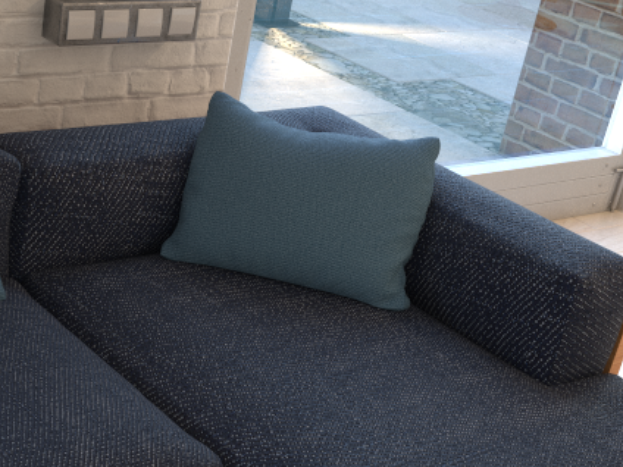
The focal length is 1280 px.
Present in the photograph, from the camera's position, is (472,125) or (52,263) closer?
(52,263)

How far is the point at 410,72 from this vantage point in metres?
4.11

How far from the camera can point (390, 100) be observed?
13.4 feet

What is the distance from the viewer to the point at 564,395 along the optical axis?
2.64 meters

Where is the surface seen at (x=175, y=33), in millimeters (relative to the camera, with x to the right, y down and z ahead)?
(-338, -491, 3218)

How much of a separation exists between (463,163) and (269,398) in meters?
2.24

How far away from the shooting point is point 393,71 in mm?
4054

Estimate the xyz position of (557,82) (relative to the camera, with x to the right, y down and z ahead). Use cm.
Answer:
(83, -50, 461)

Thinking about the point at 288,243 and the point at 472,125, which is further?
the point at 472,125

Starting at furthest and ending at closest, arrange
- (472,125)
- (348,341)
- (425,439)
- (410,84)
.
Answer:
(472,125) > (410,84) > (348,341) > (425,439)

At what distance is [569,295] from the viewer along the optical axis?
2.65 meters

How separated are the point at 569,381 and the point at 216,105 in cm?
99

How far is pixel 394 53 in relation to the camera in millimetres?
4023

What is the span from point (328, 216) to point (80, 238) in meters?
0.54

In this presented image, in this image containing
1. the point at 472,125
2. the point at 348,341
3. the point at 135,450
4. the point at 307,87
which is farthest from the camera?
the point at 472,125

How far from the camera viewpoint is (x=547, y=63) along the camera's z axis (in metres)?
4.53

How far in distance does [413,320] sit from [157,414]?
2.41ft

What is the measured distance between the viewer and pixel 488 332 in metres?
2.79

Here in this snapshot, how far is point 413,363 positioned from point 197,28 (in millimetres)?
1204

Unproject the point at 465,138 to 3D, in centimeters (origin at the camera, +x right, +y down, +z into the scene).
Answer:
(50, -31, 441)

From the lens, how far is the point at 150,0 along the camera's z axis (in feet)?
10.3

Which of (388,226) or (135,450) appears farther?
(388,226)

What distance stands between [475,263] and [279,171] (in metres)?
0.46
